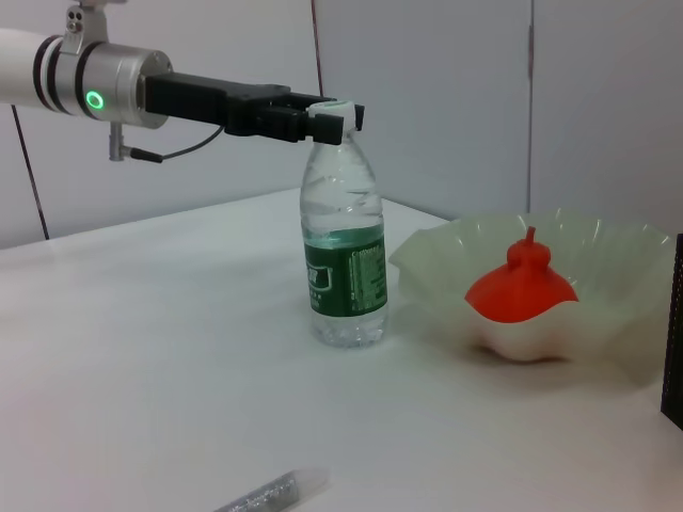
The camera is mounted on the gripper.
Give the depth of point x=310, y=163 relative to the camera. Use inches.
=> Around 17.9 inches
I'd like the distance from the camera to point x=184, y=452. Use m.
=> Around 0.381 metres
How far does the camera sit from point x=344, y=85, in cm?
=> Around 89.9 centimetres
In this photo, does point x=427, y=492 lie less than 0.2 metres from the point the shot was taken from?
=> No
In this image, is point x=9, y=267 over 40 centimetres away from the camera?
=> Yes
